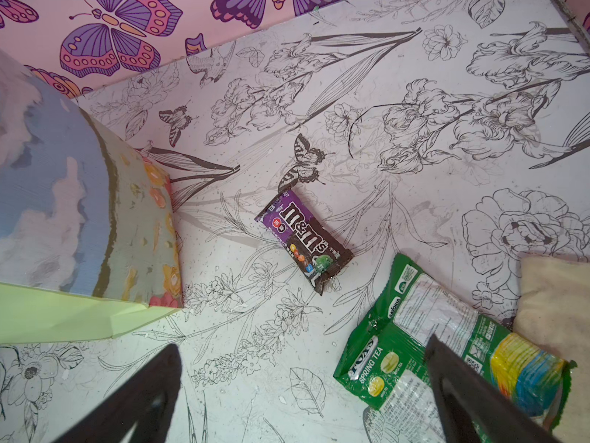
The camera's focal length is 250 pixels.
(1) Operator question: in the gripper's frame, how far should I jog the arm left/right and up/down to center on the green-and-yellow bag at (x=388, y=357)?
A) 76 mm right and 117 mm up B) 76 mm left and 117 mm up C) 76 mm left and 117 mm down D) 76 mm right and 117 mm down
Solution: D)
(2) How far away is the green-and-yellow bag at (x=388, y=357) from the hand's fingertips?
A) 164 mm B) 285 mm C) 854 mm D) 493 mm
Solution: A)
